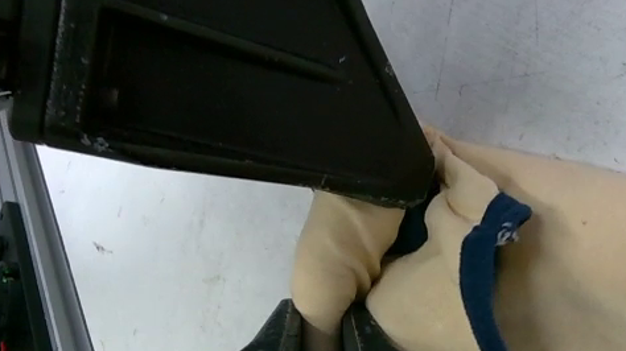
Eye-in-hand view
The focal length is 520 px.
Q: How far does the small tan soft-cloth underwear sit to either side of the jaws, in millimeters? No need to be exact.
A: right 63 millimetres
